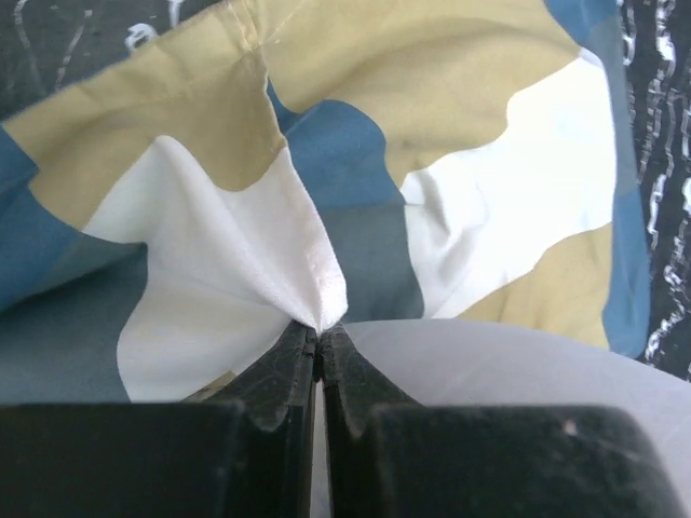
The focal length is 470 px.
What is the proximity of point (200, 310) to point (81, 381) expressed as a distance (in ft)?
0.232

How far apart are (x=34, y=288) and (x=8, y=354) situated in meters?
0.032

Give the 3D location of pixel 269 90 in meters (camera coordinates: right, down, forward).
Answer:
(-0.038, -0.084, 0.231)

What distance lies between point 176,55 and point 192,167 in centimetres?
6.4

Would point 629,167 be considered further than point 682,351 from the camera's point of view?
No

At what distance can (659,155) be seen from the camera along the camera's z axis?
1.349ft

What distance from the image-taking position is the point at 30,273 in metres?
0.188

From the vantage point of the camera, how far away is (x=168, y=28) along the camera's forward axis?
0.707ft

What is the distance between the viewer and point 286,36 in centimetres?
23.6

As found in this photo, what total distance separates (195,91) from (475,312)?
0.222 m

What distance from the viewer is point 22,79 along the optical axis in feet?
0.635

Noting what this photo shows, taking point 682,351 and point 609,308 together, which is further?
point 682,351

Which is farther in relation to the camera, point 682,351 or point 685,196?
point 682,351

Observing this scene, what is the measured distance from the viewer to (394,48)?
264mm

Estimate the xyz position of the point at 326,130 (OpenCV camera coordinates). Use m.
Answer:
(-0.010, -0.065, 0.235)

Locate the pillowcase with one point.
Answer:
(200, 194)

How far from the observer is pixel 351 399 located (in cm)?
7.8

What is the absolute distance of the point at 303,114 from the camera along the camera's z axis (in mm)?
236
